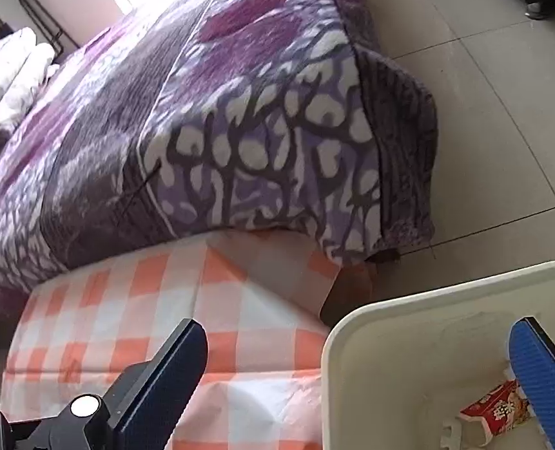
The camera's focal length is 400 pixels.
Relative to the camera, the spot at [308, 341] sits at a depth of 33.0cm.
From the spot at [419, 127] to the spot at [187, 74] it is 33.6cm.
The z-distance from the camera to the spot at [513, 247] is 50.9cm.
Between the spot at [419, 127] and the spot at [113, 15], the one more in the foreground is the spot at [419, 127].
Checking the spot at [468, 396] against the spot at [187, 74], the farther from the camera turns out to be the spot at [187, 74].
The depth of the spot at [367, 210] is 41.8cm.
